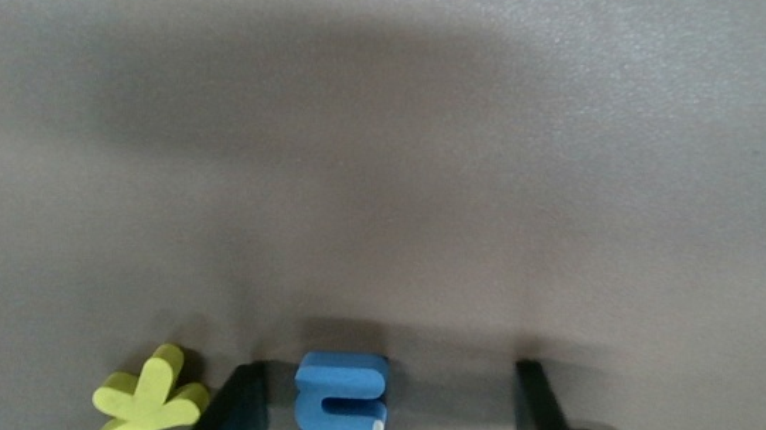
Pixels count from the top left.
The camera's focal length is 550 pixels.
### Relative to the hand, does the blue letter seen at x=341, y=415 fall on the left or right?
left

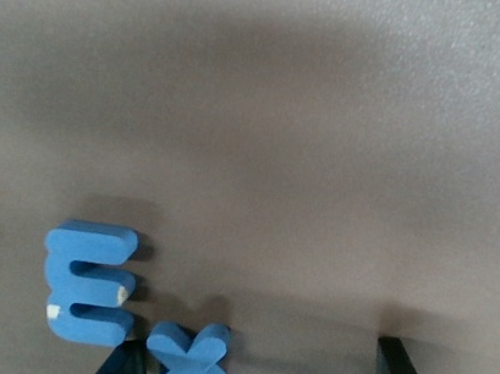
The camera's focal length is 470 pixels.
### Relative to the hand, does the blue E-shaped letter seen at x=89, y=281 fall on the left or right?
left

